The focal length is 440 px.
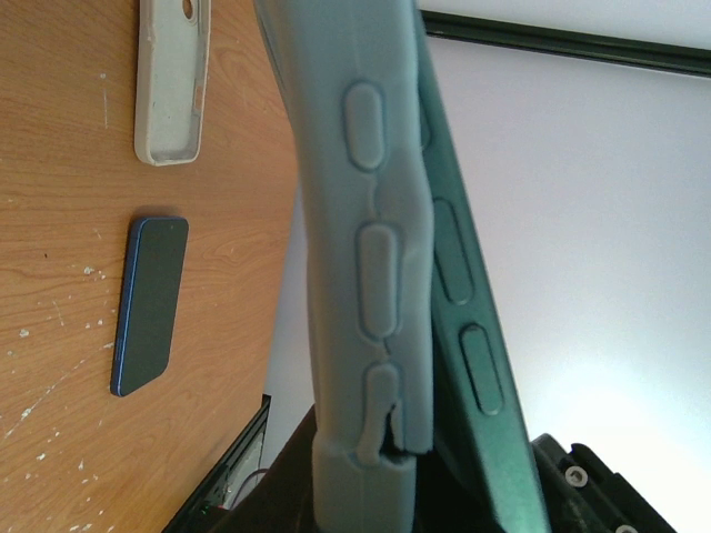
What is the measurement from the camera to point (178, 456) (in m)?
0.49

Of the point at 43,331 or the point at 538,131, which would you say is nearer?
the point at 43,331

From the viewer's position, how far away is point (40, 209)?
0.24m

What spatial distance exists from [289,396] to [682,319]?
0.72 meters

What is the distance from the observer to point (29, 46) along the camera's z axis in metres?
0.21

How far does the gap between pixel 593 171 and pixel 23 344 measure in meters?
0.80

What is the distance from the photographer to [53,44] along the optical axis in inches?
8.98

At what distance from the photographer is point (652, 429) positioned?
76.5cm

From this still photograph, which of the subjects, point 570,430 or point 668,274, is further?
point 570,430

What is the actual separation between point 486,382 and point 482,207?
75.6 cm

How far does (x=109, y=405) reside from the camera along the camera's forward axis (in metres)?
0.34

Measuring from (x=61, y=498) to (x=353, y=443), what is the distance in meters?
0.36

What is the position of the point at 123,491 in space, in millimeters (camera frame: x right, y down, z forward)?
(-205, 201, 387)

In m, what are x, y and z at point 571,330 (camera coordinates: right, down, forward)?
(0.389, 0.111, 0.766)

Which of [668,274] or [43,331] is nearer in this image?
[43,331]

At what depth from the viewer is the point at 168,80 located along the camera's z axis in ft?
1.07

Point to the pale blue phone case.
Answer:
(361, 278)

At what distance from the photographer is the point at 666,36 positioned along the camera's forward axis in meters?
0.65
